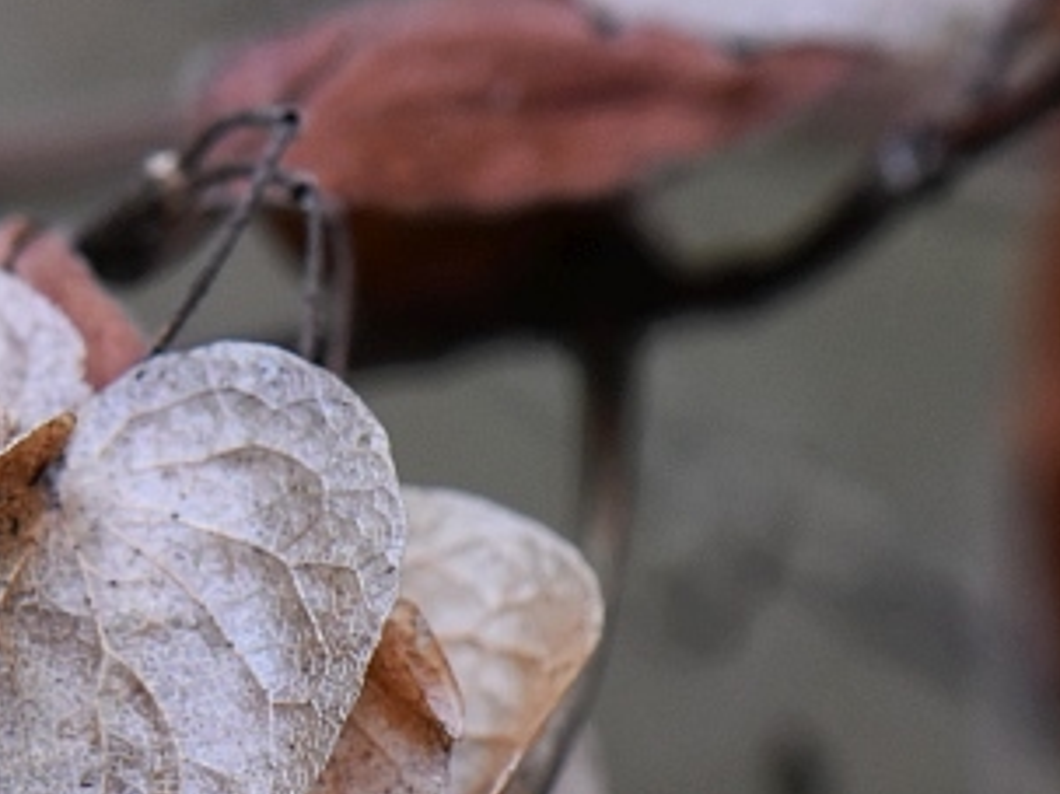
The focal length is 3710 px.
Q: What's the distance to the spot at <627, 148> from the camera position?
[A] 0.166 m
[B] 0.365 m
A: [A]
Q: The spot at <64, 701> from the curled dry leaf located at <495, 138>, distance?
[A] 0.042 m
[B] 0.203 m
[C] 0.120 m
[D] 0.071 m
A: [A]
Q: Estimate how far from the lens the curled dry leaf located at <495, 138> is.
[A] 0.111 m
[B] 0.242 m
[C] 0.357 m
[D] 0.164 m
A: [D]
